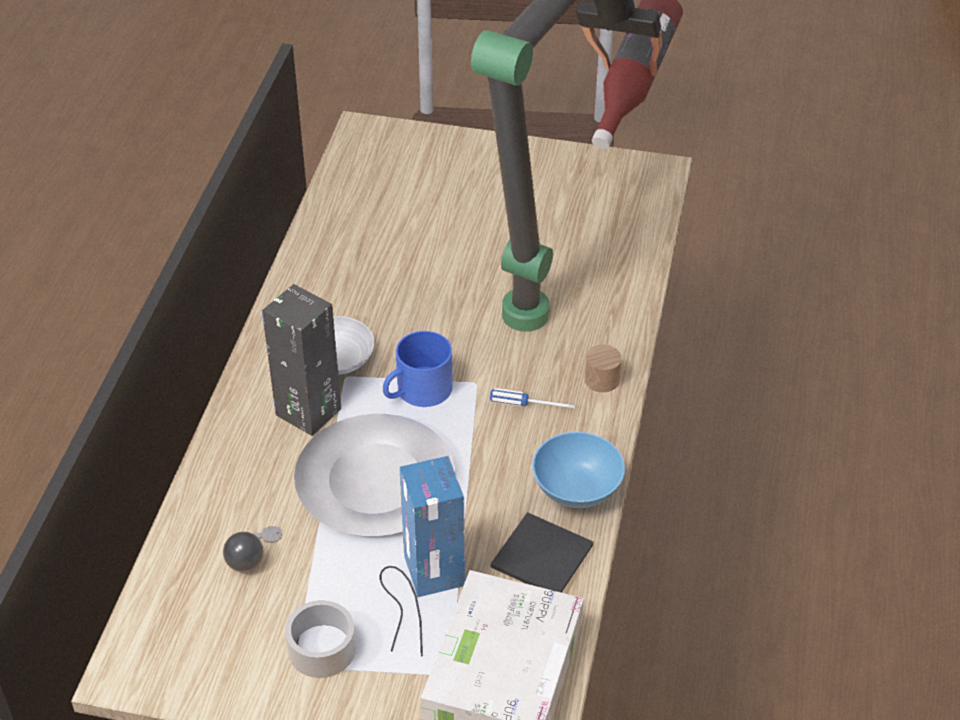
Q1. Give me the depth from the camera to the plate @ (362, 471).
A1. It's about 236 cm away.

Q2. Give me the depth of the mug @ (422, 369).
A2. It's about 240 cm away.

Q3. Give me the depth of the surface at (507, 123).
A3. It's about 221 cm away.

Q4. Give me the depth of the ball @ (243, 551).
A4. It's about 219 cm away.

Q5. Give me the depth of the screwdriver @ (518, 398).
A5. It's about 244 cm away.

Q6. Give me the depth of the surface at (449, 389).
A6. It's about 246 cm away.

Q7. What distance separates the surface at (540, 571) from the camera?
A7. I'd say 222 cm.

